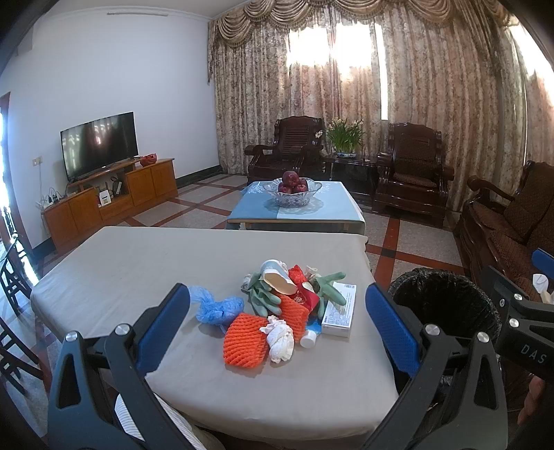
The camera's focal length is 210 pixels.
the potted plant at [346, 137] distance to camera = 214 centimeters
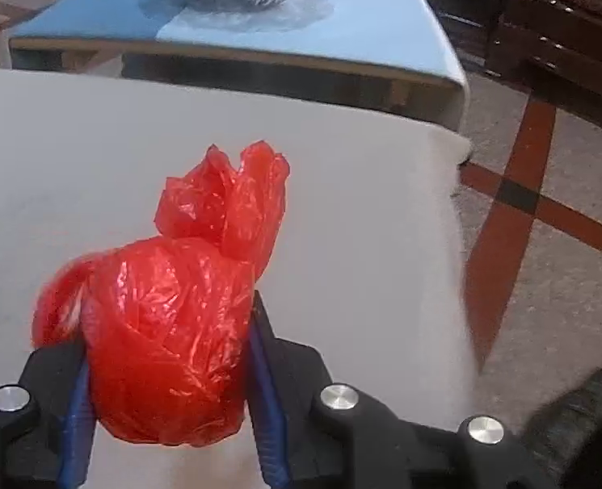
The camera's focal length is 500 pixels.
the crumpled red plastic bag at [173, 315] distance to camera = 10 centimeters
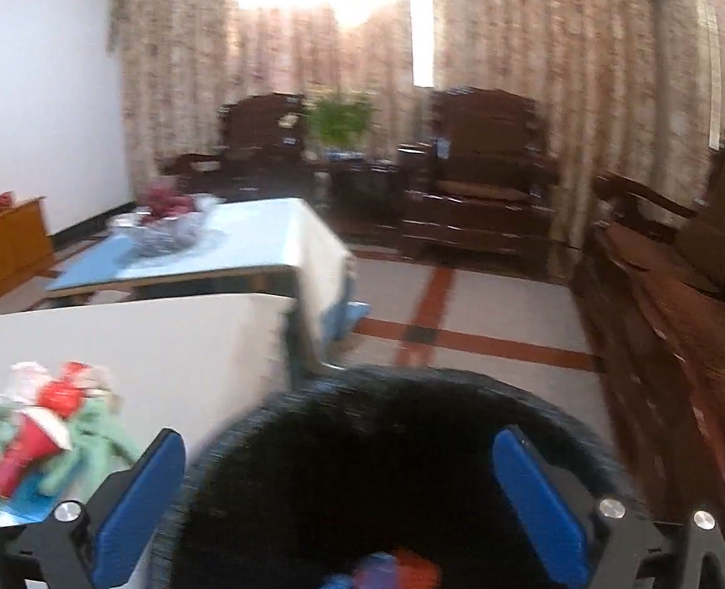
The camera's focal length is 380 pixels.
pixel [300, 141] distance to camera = 262 centimeters
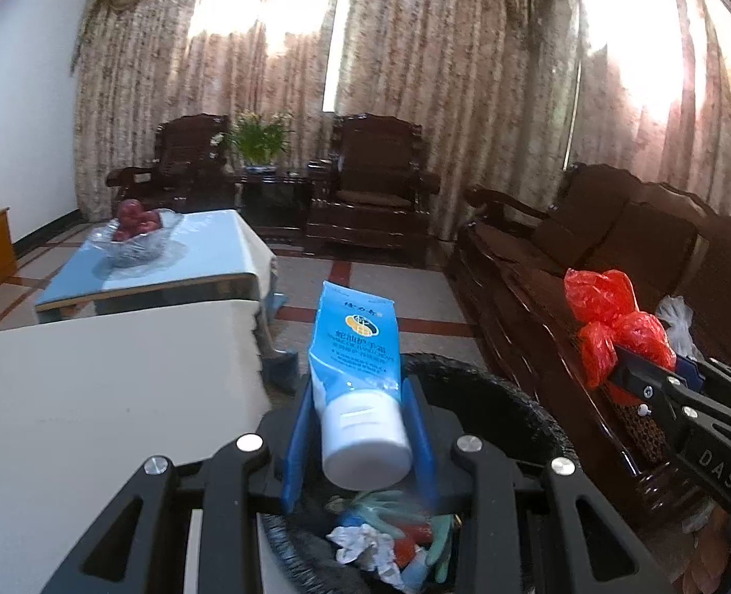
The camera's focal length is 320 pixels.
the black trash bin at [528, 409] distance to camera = 33 centimeters
